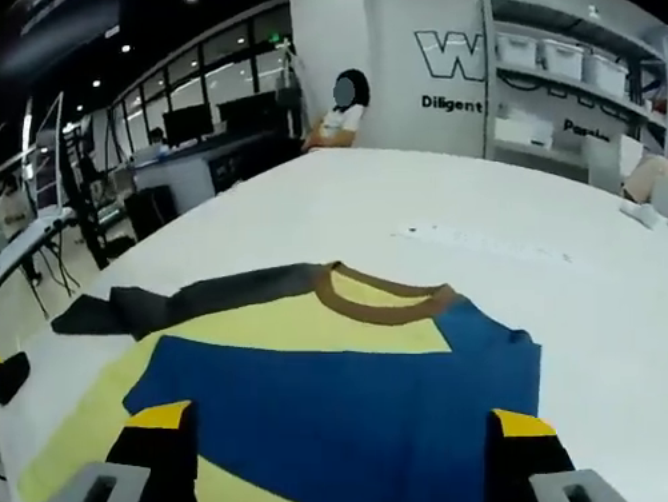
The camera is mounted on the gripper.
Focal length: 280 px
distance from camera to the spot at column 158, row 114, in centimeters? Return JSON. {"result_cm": 388.8}
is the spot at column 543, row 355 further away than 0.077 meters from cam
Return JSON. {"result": true}
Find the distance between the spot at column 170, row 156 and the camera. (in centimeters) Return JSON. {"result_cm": 205.8}
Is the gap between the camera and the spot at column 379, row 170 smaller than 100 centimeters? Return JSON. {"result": true}
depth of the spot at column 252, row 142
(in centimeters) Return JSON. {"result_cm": 211.2}
